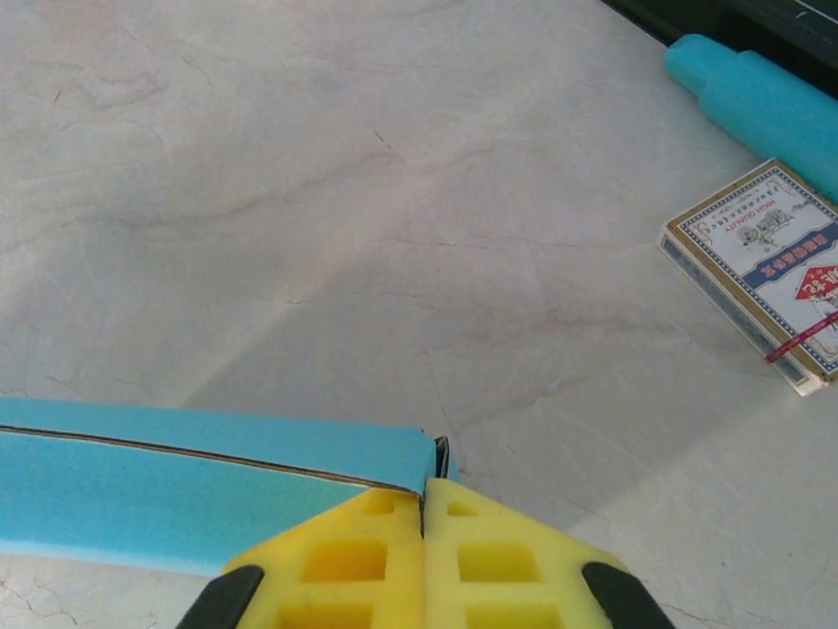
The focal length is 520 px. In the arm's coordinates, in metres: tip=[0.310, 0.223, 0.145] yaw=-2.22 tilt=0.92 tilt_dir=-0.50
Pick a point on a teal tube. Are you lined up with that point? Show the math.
Teal tube: pixel (760, 92)
Spot straight below the gripper: (487, 538)
Error right in the image ≈ 0.140 m
Error up in the image ≈ 0.180 m
Image right, in the arm's axes = (cos(yaw), sin(yaw)) = (cos(-2.22), sin(-2.22)) = (-0.605, -0.797)
Image up, in the arm's axes = (-sin(yaw), cos(yaw)) = (0.797, -0.605)
Move = error right * image right + error up * image up = 0.140 * (-0.605, -0.797) + 0.180 * (0.797, -0.605) = (0.059, -0.220) m
Target = tip + move = (0.310, 0.223) + (0.059, -0.220) = (0.369, 0.003) m
Distance to move = sqrt(0.059^2 + (-0.220)^2) = 0.228 m
Lined up (within 0.02 m)? 0.228 >= 0.02, so no
